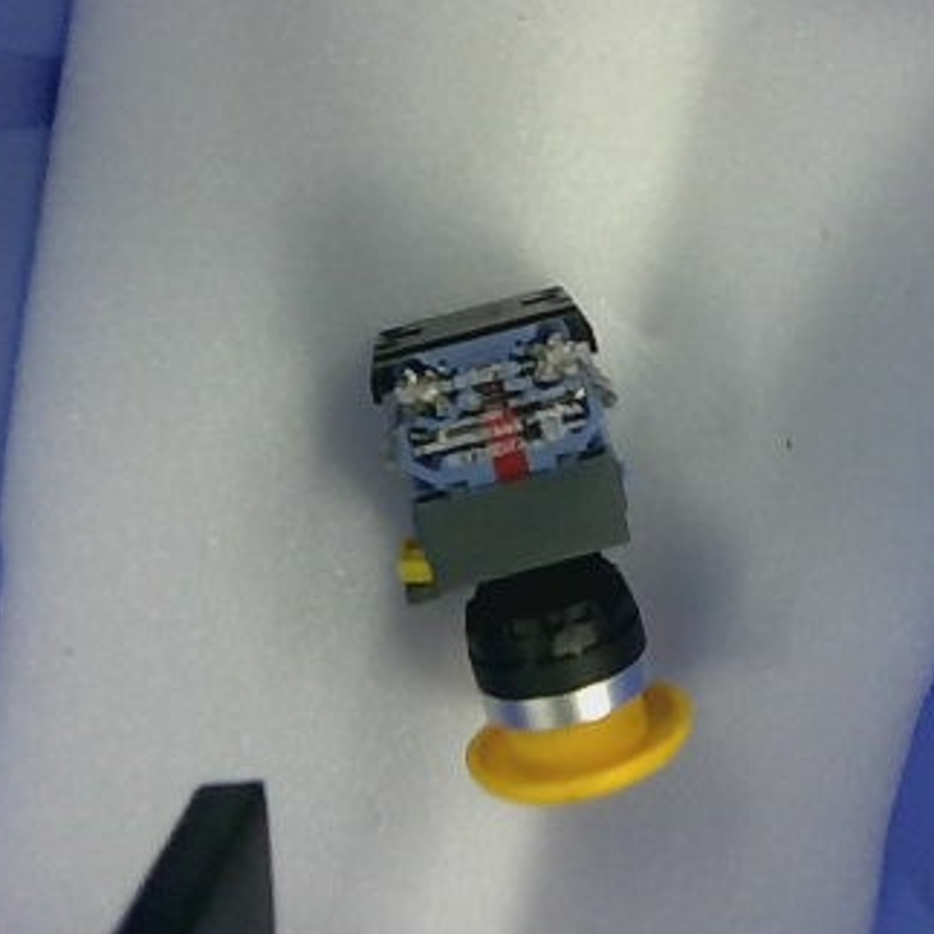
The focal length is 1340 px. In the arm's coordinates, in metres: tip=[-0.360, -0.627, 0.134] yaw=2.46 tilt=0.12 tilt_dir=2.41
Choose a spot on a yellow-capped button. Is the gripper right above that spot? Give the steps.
Yellow-capped button: pixel (510, 550)
Going straight down, the gripper lands at: (609, 653)
Gap right in the picture ≈ -0.015 m
Gap up in the picture ≈ 0.017 m
Picture right, in the arm's axes = (cos(yaw), sin(yaw)) = (cos(2.46), sin(2.46)) = (-0.777, 0.630)
Picture up, in the arm's axes = (-sin(yaw), cos(yaw)) = (-0.630, -0.777)
Move = gap right · picture right + gap up · picture up = -0.015 · (-0.777, 0.630) + 0.017 · (-0.630, -0.777) = (0.001, -0.023) m
Goal = tip + move = (-0.360, -0.627) + (0.001, -0.023) = (-0.359, -0.650) m
Distance to move = √(0.001² + (-0.023)²) = 0.023 m
Lined up (within 0.02 m)? 0.023 ≥ 0.02, so no
